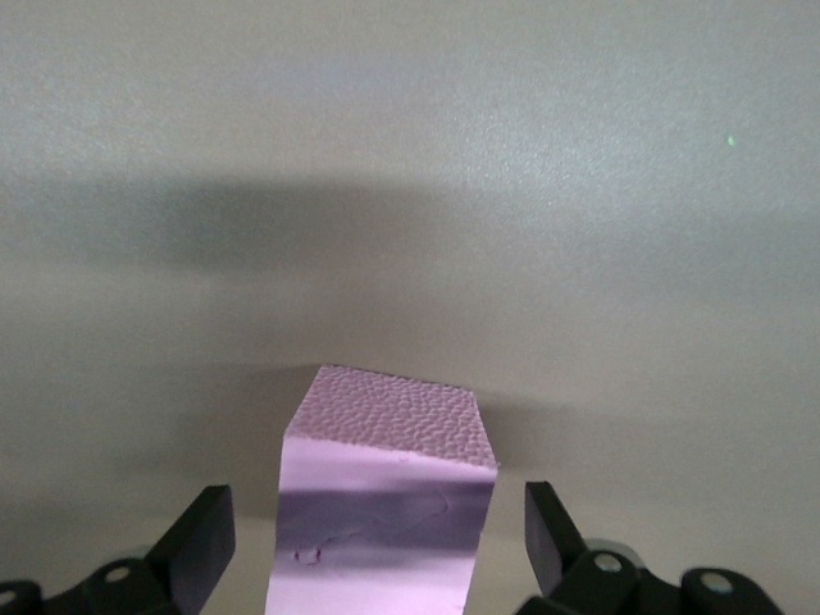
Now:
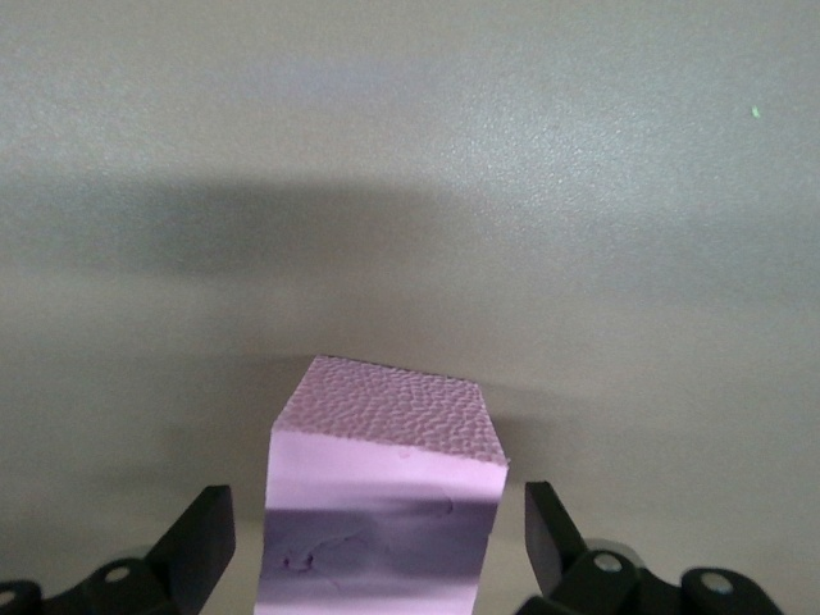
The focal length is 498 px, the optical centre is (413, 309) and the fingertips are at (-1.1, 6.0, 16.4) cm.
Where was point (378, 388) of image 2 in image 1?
[380, 396]
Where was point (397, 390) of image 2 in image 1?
[398, 398]
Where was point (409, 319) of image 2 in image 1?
[409, 329]
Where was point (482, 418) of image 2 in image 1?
[476, 424]
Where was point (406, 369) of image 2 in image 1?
[406, 377]
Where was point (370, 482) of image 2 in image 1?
[373, 483]
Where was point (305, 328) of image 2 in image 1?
[311, 337]
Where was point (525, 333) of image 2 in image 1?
[519, 343]
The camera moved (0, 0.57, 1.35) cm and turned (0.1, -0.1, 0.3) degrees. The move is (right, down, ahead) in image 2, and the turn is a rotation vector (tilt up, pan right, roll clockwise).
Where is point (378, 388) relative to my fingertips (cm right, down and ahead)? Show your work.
Match in image 1: (380, 396)
Lens distortion: small
Without the rotation = (380, 396) rotated by (-0.1, 0.1, -0.3) degrees = (381, 397)
Disparity in y = 397 - 388 = 9 px, too small to triangulate
Depth ~ 15.7 cm
Right of the camera = (x - centre x) * depth / focal length = (378 - 413) * 15.7 / 498 = -1.1 cm
Down from the camera = (y - centre y) * depth / focal length = (388 - 309) * 15.7 / 498 = 2.5 cm
From the fingertips = (right, down, depth) - fingertips = (-1.1, 2.5, 15.7) - (-1.1, 6.0, 16.4) = (0.0, -3.5, -0.7) cm
Between the fingers? no
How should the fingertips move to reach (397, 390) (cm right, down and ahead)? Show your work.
Match in image 1: (398, 398)
Lens distortion: small
Without the rotation = (398, 398) rotated by (-0.1, 0.1, -0.3) degrees = (399, 399)
Disparity in y = 399 - 390 = 9 px, too small to triangulate
Depth ~ 15.9 cm
Right of the camera = (x - centre x) * depth / focal length = (397 - 413) * 15.9 / 498 = -0.5 cm
Down from the camera = (y - centre y) * depth / focal length = (390 - 309) * 15.9 / 498 = 2.6 cm
From the fingertips = (right, down, depth) - fingertips = (-0.5, 2.6, 15.9) - (-1.1, 6.0, 16.4) = (0.6, -3.4, -0.5) cm
Between the fingers? no
